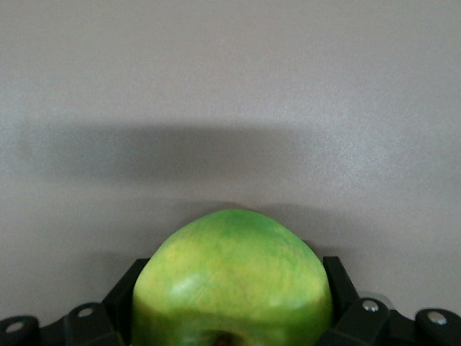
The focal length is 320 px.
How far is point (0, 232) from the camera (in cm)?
17.0
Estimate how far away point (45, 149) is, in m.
0.170
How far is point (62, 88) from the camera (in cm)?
17.0
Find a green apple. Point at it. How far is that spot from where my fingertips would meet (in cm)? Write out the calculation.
Where the fingertips would meet: at (238, 266), depth ≈ 16.4 cm
Green apple: at (232, 280), depth ≈ 10.8 cm
Forward = object depth - fingertip depth = 10.8 - 16.4 = -5.6 cm
Right of the fingertips ≈ 0.2 cm
Down from the fingertips ≈ -1.5 cm
Total distance = √(forward² + right² + down²) = √((-5.6)² + 0.2² + (-1.5)²) = 5.8 cm
